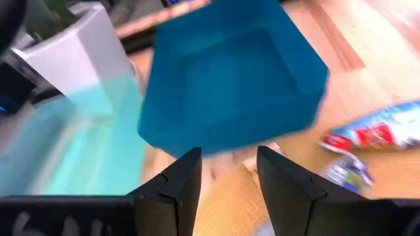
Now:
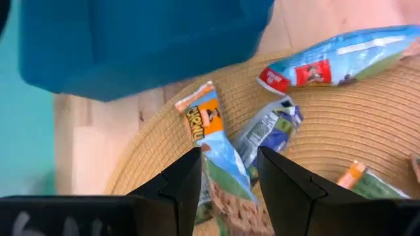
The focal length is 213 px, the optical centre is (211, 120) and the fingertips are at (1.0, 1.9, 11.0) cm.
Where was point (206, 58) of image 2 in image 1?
[271, 124]
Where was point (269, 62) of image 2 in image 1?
[328, 129]
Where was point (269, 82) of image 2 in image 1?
[331, 143]
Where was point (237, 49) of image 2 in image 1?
[297, 117]
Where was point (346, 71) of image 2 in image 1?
[406, 133]
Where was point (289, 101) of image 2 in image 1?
[355, 159]
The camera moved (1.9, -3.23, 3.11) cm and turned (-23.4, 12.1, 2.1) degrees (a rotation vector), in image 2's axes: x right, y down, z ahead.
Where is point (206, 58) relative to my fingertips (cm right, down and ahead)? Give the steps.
Match in image 1: (271, 124)
Lens distortion: small
With the camera's turn undone = (271, 124) rotated by (23.4, -12.1, -2.1) degrees = (225, 32)
Disparity in y = 32 − 58 = -26 px
Pixels from centre = 32 − 120 = -88 px
Depth = (focal length × move down − pixels from centre × move ahead) / disparity = (213 × (-3.23) − (-88) × 3.11) / (-26) = (-687.99 − (-273.68)) / (-26) = -414.31 / (-26) = 15.9 cm
Right of the camera = (x − centre x) × depth / focal length = (206 − 211) × 15.9 / 213 = -0.4 cm
Down from the camera = (y − centre y) × depth / focal length = (58 − 120) × 15.9 / 213 = -4.6 cm
Offset = (right, down, depth) − fingertips = (-0.4, -4.6, 15.9) − (1.0, 1.9, 11.0) = (-1.4, -6.5, 4.9) cm
Between the fingers? no
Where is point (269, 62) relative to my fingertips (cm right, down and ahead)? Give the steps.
Match in image 1: (328, 129)
Lens distortion: small
With the camera's turn undone = (328, 129) rotated by (23.4, -12.1, -2.1) degrees = (279, 38)
Disparity in y = 38 − 62 = -24 px
Pixels from centre = 38 − 120 = -82 px
Depth = (focal length × move down − pixels from centre × move ahead) / disparity = (213 × (-3.23) − (-82) × 3.11) / (-24) = (-687.99 − (-255.02)) / (-24) = -432.97 / (-24) = 18.0 cm
Right of the camera = (x − centre x) × depth / focal length = (269 − 211) × 18.0 / 213 = 4.9 cm
Down from the camera = (y − centre y) × depth / focal length = (62 − 120) × 18.0 / 213 = -4.9 cm
Offset = (right, down, depth) − fingertips = (4.9, -4.9, 18.0) − (1.0, 1.9, 11.0) = (3.9, -6.8, 7.0) cm
Between the fingers? no
